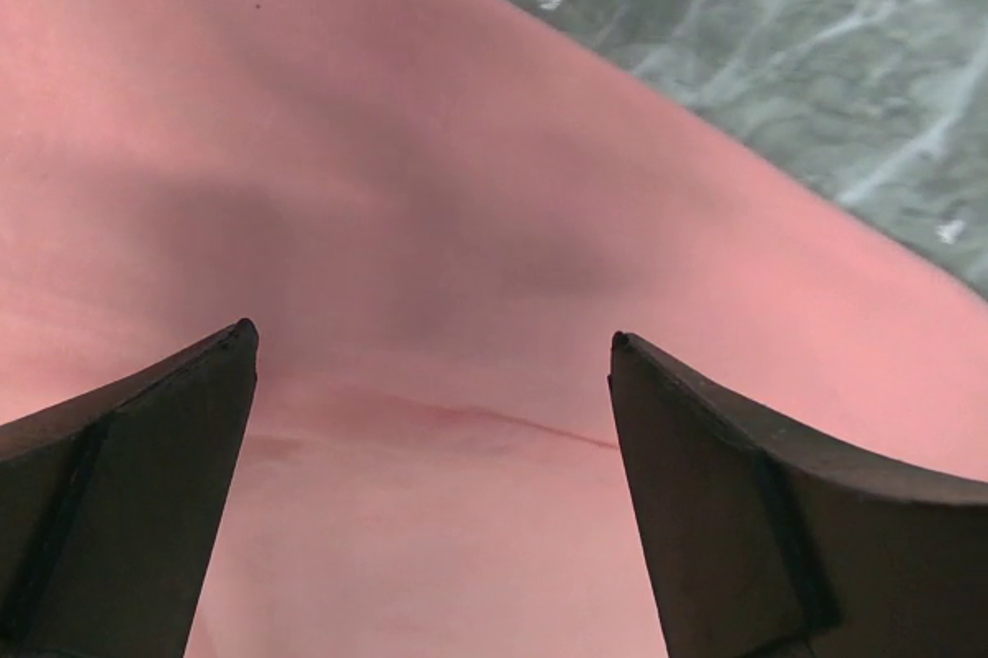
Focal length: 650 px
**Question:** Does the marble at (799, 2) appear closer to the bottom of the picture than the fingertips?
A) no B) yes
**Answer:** A

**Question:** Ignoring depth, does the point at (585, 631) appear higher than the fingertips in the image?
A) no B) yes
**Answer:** A

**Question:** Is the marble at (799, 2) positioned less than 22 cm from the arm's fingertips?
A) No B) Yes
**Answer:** B

